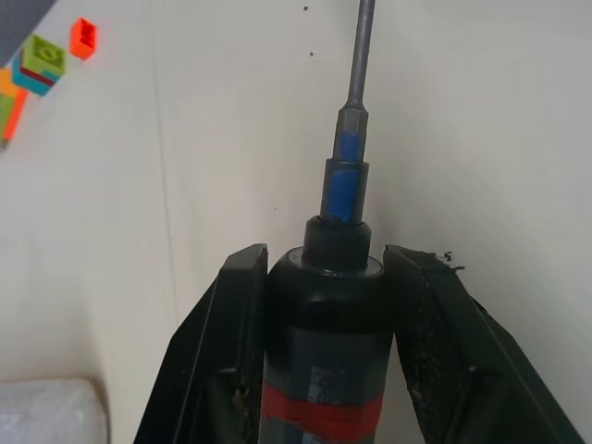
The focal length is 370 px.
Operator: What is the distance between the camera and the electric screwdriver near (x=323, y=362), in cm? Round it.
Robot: 8 cm
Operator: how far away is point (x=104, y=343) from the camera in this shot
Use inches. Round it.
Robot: 9 in
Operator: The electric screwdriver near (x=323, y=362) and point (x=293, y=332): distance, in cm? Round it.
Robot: 1 cm
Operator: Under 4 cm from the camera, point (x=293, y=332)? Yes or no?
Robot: no
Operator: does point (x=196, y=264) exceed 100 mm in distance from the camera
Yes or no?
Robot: yes
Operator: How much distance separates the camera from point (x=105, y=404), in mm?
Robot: 227 mm
